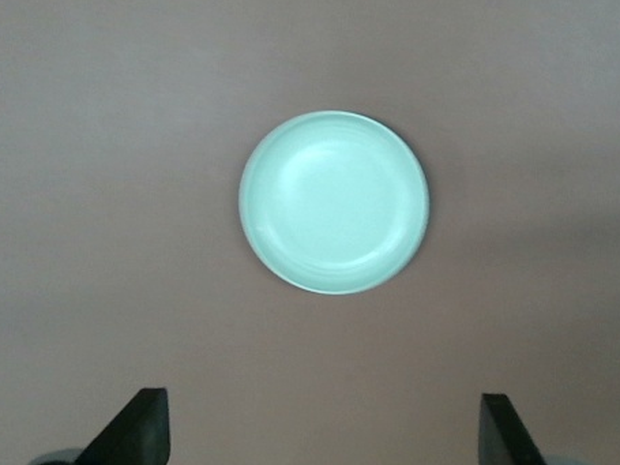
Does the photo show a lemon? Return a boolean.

False

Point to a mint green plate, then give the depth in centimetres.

(334, 203), 59.1 cm

